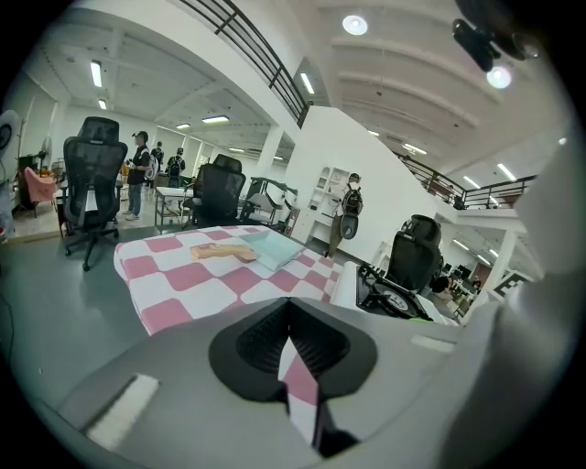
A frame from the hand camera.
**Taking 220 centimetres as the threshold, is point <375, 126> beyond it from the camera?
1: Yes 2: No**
1

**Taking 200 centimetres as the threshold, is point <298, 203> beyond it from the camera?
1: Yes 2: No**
1

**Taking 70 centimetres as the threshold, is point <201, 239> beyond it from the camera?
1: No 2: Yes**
1

